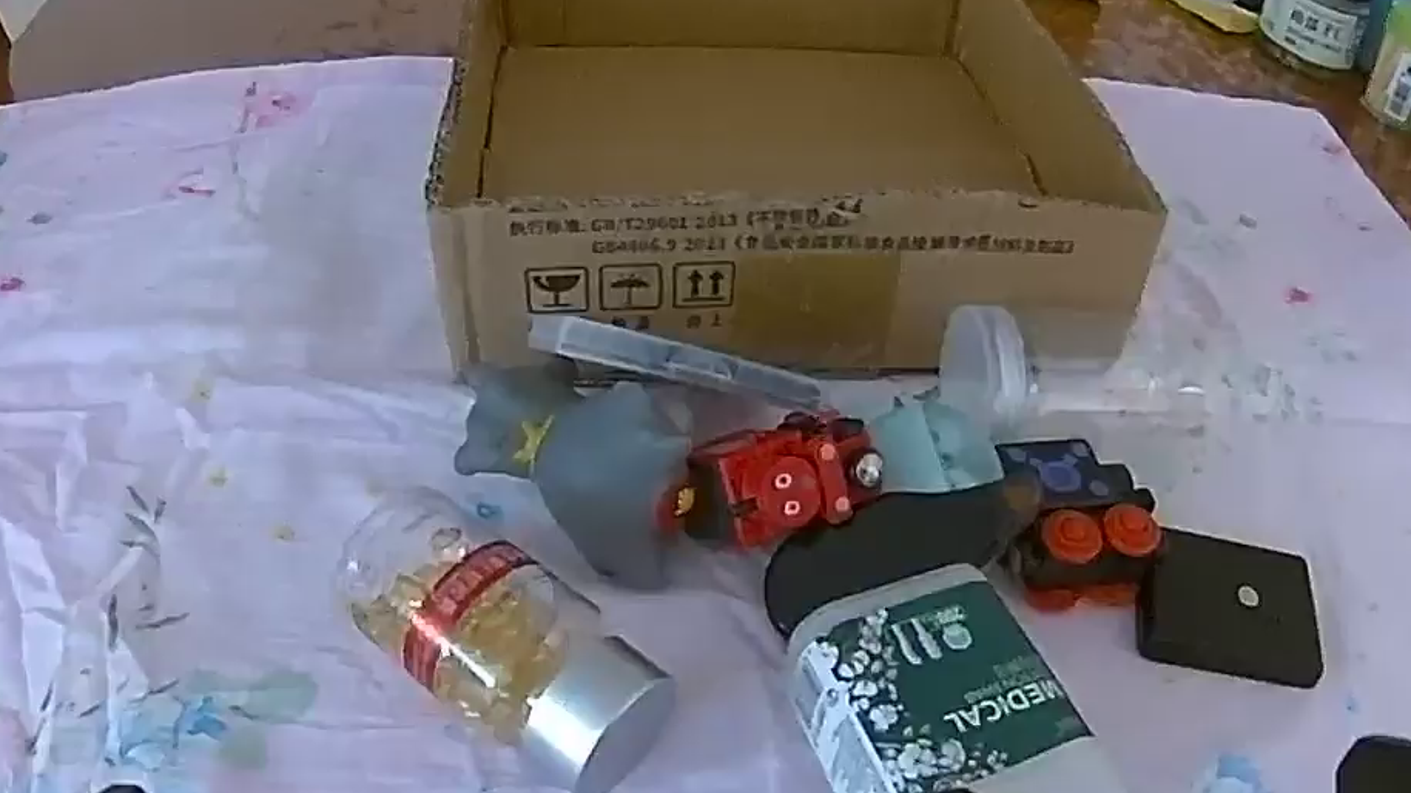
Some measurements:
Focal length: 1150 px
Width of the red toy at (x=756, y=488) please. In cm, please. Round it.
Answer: about 3cm
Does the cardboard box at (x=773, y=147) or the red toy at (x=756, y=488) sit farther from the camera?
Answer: the cardboard box
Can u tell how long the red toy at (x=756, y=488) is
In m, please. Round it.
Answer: about 0.06m
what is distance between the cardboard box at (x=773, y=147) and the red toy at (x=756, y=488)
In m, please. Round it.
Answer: about 0.24m
